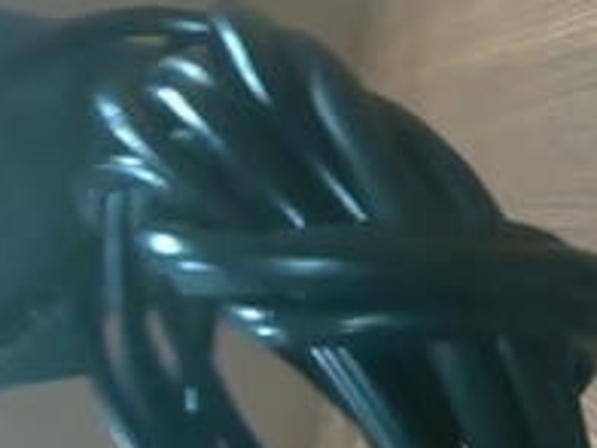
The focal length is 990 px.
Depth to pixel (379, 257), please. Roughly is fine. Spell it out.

three inches

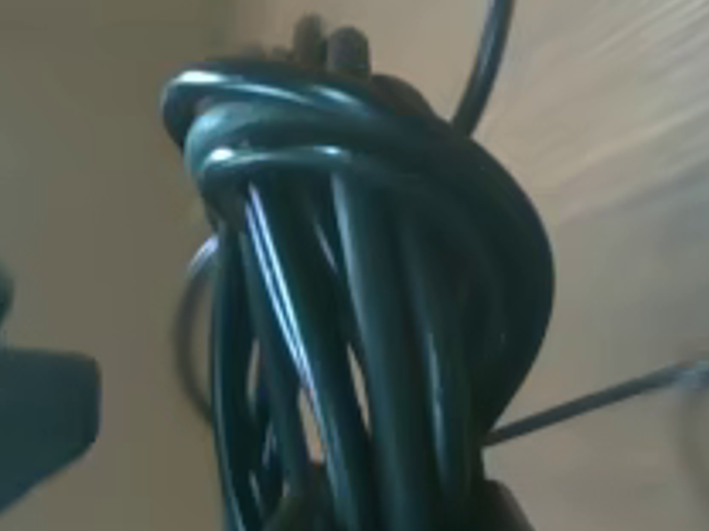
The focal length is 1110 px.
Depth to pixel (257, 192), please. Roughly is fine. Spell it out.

four inches

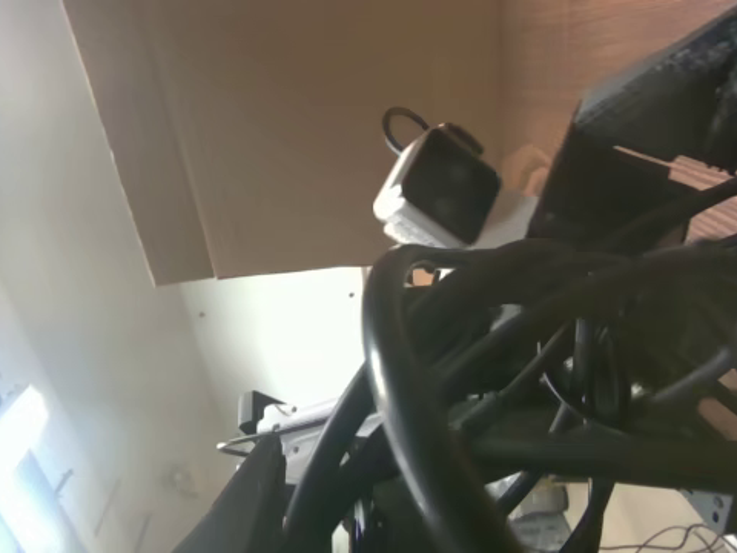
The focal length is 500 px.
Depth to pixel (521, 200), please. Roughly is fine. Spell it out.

nine inches

